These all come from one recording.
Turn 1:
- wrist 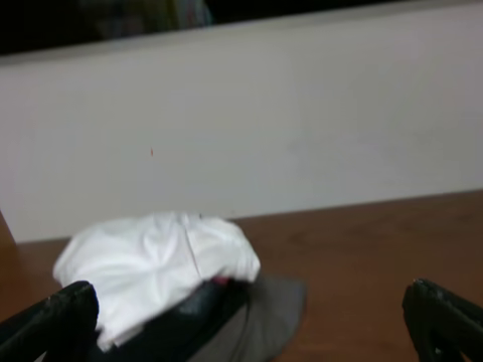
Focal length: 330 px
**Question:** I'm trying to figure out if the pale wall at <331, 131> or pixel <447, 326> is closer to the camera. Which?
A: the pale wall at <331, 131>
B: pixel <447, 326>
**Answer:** B

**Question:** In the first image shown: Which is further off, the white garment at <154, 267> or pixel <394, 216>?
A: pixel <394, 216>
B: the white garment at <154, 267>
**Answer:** A

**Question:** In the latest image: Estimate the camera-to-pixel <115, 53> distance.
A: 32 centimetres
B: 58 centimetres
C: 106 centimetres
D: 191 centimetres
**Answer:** B

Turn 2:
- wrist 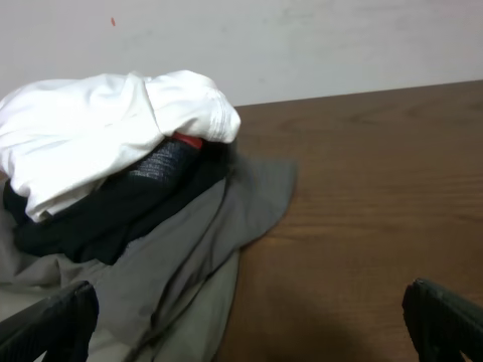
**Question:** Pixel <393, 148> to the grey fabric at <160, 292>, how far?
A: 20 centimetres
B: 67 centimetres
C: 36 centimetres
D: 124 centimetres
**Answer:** C

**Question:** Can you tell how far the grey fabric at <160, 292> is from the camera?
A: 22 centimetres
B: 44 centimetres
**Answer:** A

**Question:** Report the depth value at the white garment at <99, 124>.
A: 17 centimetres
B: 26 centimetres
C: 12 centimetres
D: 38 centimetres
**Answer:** B

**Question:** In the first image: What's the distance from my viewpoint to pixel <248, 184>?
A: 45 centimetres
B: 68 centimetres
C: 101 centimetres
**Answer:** B

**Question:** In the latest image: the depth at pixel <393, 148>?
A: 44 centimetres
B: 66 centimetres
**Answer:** A

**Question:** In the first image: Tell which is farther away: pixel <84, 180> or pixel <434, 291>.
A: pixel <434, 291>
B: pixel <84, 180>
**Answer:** B

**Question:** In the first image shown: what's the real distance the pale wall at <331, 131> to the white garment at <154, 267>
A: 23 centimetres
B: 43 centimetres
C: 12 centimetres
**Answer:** B

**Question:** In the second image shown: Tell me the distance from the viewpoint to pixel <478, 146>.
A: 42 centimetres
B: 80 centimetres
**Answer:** A

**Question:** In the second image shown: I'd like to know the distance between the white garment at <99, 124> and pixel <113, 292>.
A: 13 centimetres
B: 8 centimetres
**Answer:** A

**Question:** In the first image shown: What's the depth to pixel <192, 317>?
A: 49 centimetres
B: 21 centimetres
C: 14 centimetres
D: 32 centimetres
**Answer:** D

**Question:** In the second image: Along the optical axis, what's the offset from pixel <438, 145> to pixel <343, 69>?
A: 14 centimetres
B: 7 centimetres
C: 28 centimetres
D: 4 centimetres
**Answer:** A

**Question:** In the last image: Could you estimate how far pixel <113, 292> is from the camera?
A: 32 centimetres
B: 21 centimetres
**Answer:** B

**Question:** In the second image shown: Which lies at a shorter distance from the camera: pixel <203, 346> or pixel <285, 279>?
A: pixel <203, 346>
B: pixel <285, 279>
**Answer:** A

